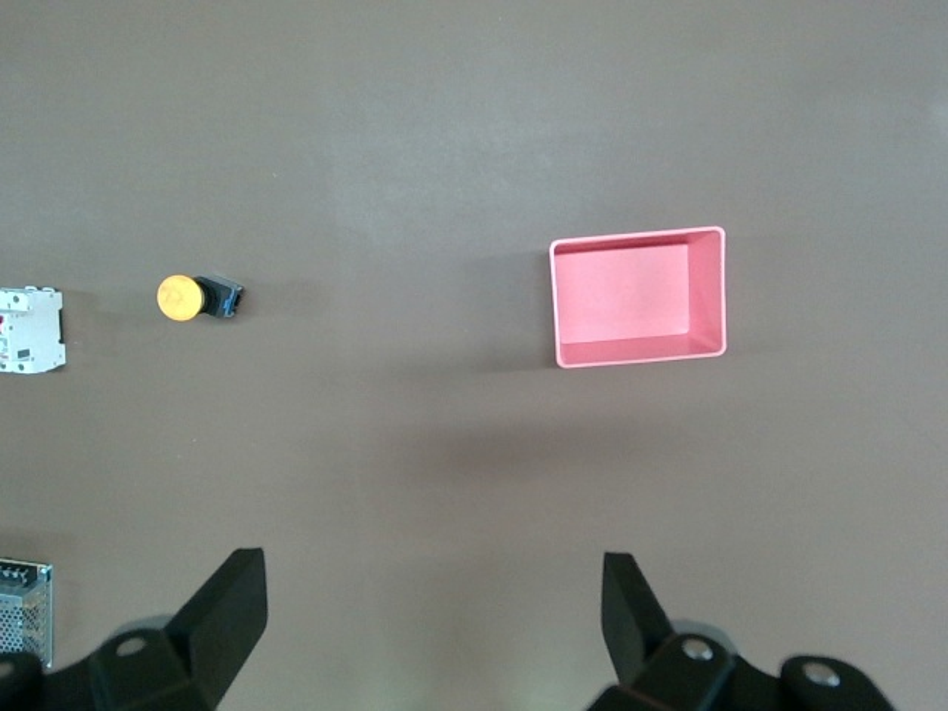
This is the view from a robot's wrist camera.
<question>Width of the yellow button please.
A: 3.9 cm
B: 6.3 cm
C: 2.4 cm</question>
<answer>A</answer>
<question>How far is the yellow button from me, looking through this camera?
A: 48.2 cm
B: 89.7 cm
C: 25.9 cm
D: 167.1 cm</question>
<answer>A</answer>
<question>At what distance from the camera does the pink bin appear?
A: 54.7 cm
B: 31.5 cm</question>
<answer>A</answer>
